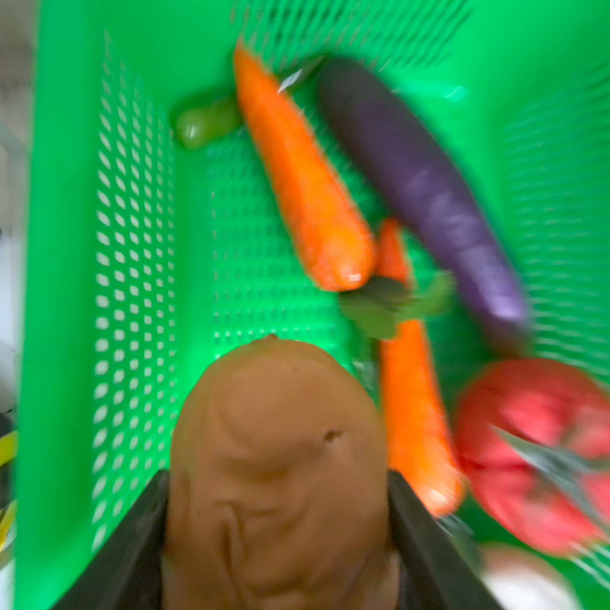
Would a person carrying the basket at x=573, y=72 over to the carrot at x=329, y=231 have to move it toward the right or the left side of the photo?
left
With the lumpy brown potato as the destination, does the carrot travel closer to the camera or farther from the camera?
closer
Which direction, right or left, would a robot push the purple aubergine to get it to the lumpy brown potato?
left
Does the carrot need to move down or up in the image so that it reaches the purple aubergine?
up
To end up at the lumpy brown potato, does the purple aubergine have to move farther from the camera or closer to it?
closer
